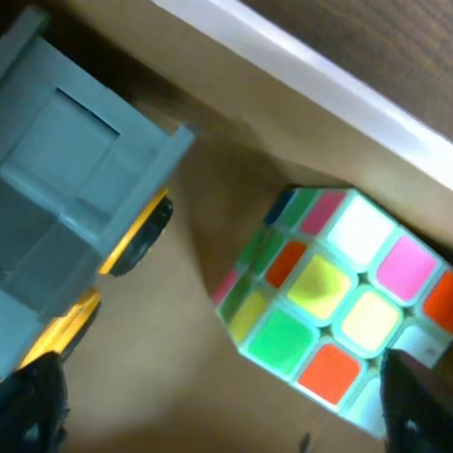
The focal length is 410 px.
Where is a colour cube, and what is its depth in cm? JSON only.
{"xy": [339, 291], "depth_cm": 11.8}
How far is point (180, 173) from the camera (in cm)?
16.4
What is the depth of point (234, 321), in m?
0.135
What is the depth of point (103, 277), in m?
0.164
